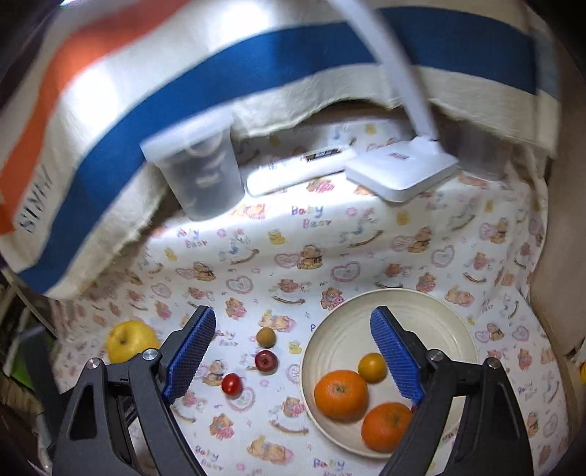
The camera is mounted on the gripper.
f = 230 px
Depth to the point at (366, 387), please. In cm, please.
Estimated at 17.2 cm.
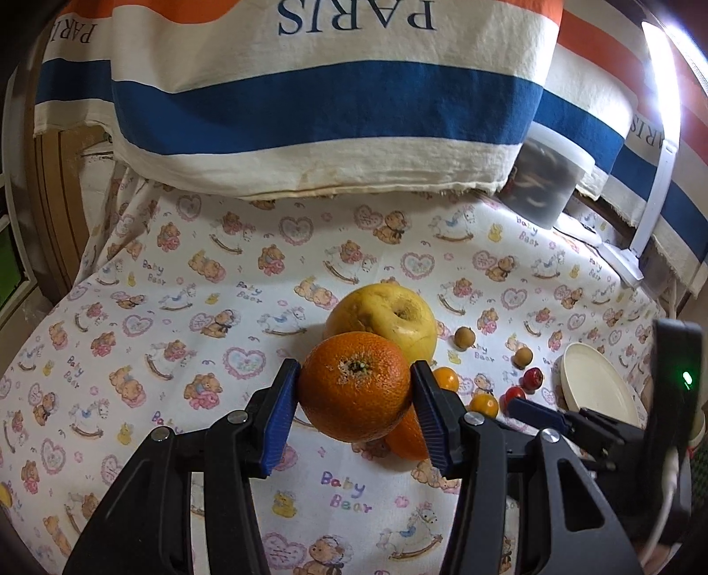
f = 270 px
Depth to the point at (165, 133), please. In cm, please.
Estimated at 14.9 cm.
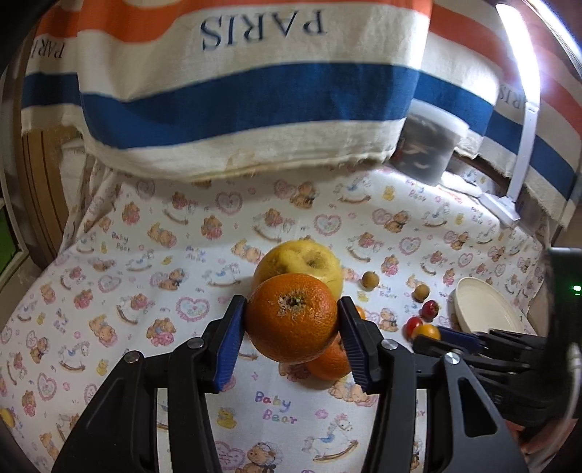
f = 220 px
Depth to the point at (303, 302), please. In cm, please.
Estimated at 10.1 cm.
